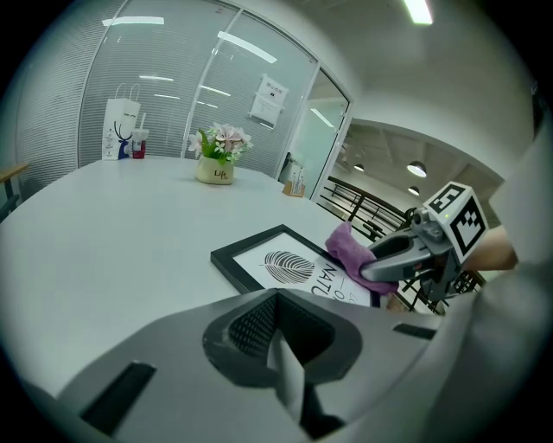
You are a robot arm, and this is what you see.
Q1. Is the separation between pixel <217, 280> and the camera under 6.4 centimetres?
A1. No

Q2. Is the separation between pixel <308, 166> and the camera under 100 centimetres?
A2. No

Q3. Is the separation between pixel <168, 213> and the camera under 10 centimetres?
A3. No

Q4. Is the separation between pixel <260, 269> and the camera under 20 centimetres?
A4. Yes

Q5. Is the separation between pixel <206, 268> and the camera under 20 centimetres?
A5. Yes

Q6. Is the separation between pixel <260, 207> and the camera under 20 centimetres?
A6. No

